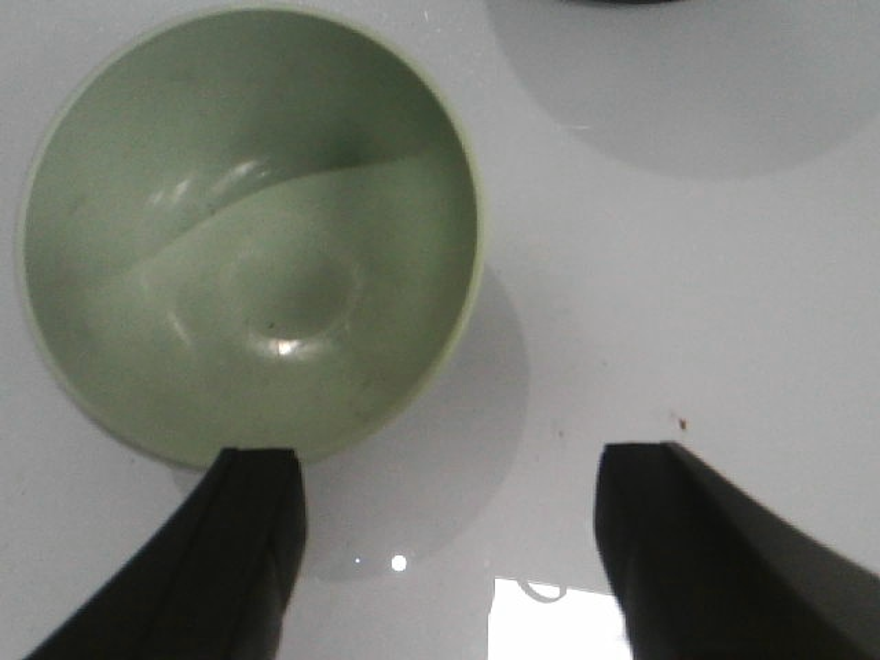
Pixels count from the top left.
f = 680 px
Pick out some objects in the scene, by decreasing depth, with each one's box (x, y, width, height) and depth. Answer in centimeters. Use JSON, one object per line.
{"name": "green bowl", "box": [19, 8, 462, 457], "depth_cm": 26.1}
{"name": "black object", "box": [594, 443, 286, 217], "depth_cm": 8.5}
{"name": "black object", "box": [28, 450, 279, 210], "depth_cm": 8.0}

